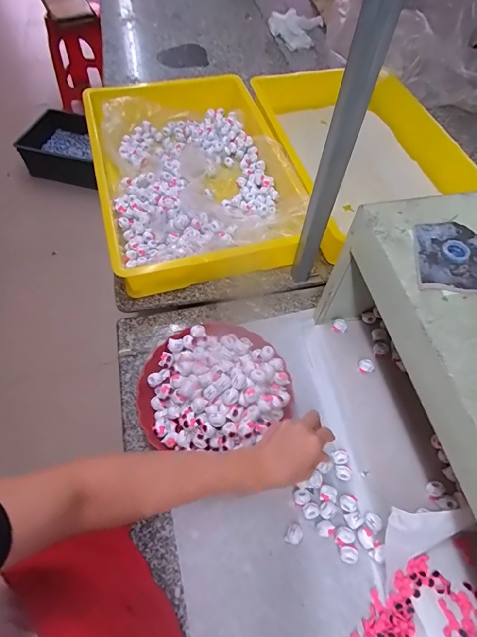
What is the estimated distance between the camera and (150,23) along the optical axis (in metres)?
1.34

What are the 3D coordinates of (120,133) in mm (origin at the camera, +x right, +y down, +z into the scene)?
(-310, -484, 950)

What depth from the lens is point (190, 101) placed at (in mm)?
997

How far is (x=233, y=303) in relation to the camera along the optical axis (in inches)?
28.93

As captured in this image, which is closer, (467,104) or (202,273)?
(202,273)

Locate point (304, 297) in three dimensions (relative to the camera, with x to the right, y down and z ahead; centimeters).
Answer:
(13.7, -4.4, 75.1)

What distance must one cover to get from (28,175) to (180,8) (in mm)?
1132

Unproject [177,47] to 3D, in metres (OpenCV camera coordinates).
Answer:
(-0.213, -0.943, 1.265)

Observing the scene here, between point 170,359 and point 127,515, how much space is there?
12.00 inches

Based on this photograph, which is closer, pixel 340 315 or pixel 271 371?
pixel 271 371

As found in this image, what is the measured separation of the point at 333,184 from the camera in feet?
1.79

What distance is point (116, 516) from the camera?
0.34 m

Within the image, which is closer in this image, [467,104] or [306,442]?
[306,442]

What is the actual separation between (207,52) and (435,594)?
5.021 ft

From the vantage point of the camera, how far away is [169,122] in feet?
3.20

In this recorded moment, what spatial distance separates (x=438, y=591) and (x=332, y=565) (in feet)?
0.46

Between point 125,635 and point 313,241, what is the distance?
58.1 cm

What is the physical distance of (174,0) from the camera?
1.44 m

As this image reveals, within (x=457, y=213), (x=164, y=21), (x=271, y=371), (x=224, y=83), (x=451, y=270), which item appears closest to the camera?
(x=451, y=270)

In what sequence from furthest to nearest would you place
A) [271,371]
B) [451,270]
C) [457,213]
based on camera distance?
[271,371] → [457,213] → [451,270]

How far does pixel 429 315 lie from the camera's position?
38.9cm

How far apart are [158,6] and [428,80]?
106.7 cm

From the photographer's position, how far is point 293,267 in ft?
2.45
